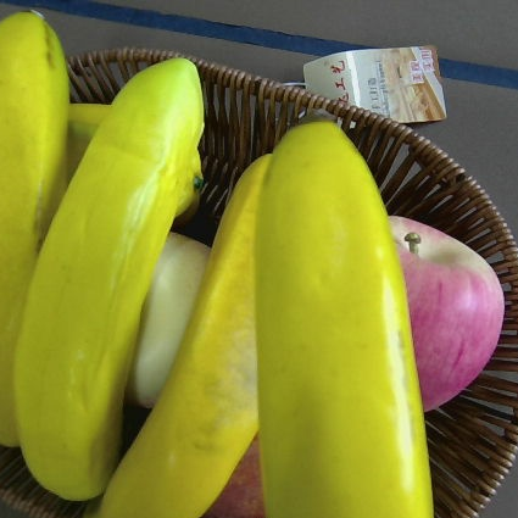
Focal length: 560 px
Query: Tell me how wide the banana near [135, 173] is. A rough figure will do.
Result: Roughly 38 millimetres.
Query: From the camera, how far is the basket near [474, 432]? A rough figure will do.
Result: Roughly 252 millimetres.
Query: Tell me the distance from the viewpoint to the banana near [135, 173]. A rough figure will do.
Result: Roughly 202 millimetres.
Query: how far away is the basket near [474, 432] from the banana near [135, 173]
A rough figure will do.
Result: Roughly 180 millimetres.
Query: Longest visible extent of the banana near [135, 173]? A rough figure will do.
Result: Roughly 169 millimetres.
